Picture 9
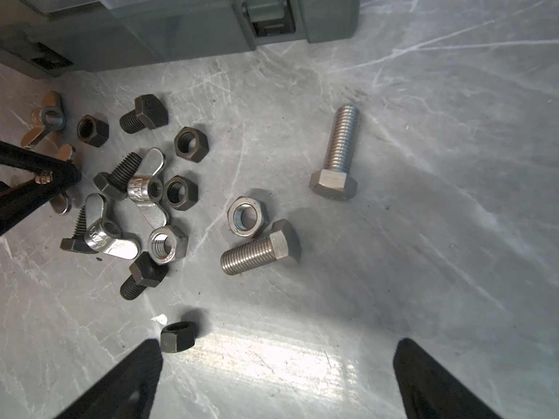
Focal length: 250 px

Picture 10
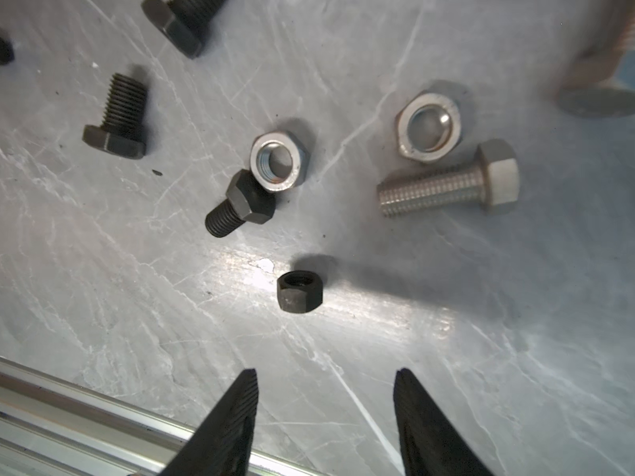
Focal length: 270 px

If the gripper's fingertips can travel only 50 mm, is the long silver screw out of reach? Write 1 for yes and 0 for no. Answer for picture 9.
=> 1
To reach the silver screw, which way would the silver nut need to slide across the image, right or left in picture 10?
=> right
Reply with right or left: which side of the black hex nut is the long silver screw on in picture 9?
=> right
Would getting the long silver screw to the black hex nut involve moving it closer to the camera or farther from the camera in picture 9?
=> farther
